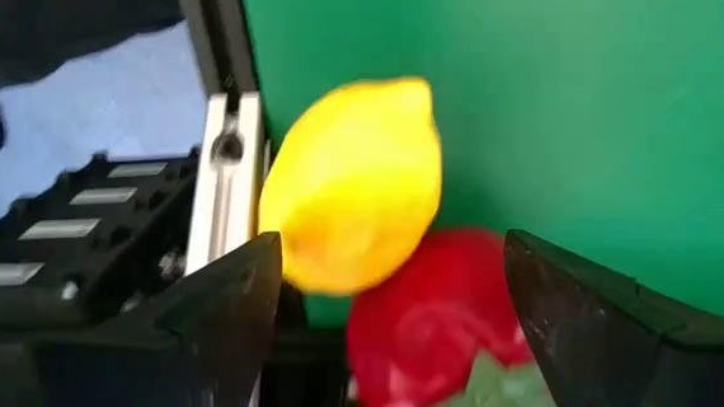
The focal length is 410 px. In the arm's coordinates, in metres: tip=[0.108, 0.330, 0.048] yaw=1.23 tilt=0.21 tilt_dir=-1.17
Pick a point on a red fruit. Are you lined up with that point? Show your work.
Red fruit: at (435, 314)
Where the gripper would land: (400, 236)
Gap right in the picture ≈ 0.011 m
Gap up in the picture ≈ -0.020 m
Picture right, in the arm's axes = (cos(yaw), sin(yaw)) = (cos(1.23), sin(1.23)) = (0.334, 0.942)
Picture up, in the arm's axes = (-sin(yaw), cos(yaw)) = (-0.942, 0.334)
Move = gap right * picture right + gap up * picture up = 0.011 * (0.334, 0.942) + (-0.020) * (-0.942, 0.334) = (0.023, 0.004) m
Goal = tip + move = (0.108, 0.330) + (0.023, 0.004) = (0.131, 0.334) m
Length of the move = sqrt(0.023^2 + 0.004^2) = 0.023 m
Lined up (within 0.02 m)? 0.023 >= 0.02, so no
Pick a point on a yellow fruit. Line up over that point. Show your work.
Yellow fruit: at (351, 191)
Where the gripper would land: (400, 236)
Gap right in the picture ≈ -0.013 m
Gap up in the picture ≈ 0.015 m
Picture right, in the arm's axes = (cos(yaw), sin(yaw)) = (cos(1.23), sin(1.23)) = (0.334, 0.942)
Picture up, in the arm's axes = (-sin(yaw), cos(yaw)) = (-0.942, 0.334)
Move = gap right * picture right + gap up * picture up = -0.013 * (0.334, 0.942) + 0.015 * (-0.942, 0.334) = (-0.018, -0.007) m
Goal = tip + move = (0.108, 0.330) + (-0.018, -0.007) = (0.090, 0.323) m
Length of the move = sqrt((-0.018)^2 + (-0.007)^2) = 0.019 m
Lined up before the move (within 0.02 m)? 0.019 < 0.02, so yes
